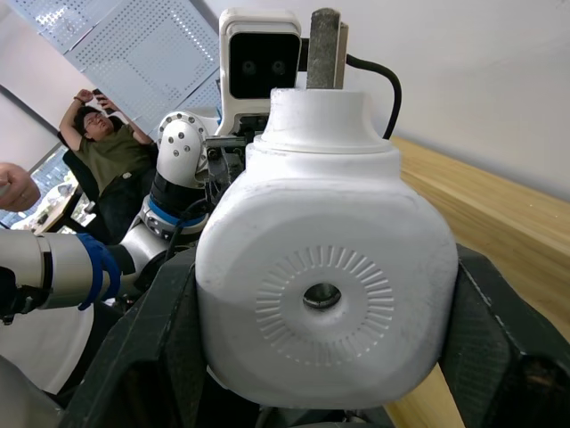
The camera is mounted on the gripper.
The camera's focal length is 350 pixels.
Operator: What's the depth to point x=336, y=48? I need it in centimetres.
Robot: 7.8 cm
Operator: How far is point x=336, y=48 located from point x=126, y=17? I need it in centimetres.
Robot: 133.9 cm
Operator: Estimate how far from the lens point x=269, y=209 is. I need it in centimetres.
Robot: 6.9 cm
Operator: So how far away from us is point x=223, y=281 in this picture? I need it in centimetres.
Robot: 7.3 cm
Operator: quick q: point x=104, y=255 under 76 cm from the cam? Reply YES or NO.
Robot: YES
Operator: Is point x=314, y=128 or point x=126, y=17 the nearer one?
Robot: point x=314, y=128
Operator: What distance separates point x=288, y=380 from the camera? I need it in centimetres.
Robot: 8.1 cm
